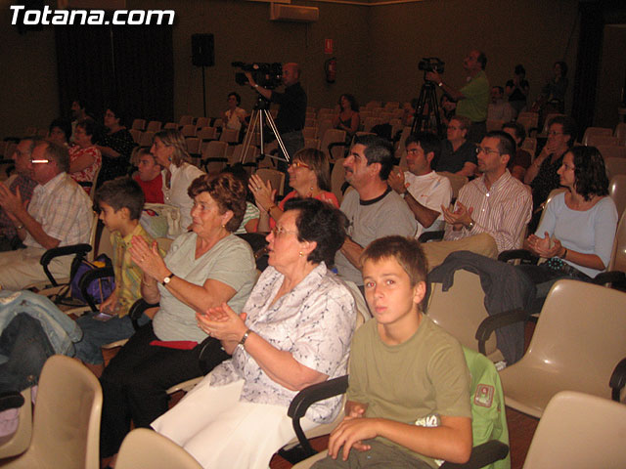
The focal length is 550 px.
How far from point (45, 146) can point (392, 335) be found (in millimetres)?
2846

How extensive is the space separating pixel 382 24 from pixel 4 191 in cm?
1431

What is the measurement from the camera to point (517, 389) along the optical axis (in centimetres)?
235

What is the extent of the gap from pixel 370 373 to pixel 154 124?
33.7 feet

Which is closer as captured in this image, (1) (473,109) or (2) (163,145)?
(2) (163,145)

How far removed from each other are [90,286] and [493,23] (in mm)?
12201

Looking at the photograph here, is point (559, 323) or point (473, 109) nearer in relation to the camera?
point (559, 323)

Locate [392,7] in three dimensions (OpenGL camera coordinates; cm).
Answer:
(223, 636, -1541)

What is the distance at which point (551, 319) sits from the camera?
2381 mm

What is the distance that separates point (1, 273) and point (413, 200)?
103 inches

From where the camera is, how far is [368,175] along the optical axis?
309 centimetres

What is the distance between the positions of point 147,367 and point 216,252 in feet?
1.84

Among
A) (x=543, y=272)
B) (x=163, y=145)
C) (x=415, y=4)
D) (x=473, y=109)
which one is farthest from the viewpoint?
(x=415, y=4)

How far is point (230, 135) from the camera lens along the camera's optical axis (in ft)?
29.8

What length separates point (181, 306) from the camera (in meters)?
2.44

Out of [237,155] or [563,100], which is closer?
[237,155]

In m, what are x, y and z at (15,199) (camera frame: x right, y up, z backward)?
(-1.79, 0.21, -3.31)

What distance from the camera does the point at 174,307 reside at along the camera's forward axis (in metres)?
2.45

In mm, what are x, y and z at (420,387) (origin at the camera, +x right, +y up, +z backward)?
(312, -446, -1605)

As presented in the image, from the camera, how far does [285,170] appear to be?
5.96m

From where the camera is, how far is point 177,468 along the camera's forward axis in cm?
122

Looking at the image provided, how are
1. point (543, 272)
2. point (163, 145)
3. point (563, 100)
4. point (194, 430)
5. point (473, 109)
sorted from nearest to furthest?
point (194, 430), point (543, 272), point (163, 145), point (473, 109), point (563, 100)

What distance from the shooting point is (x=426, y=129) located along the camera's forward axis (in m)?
8.64
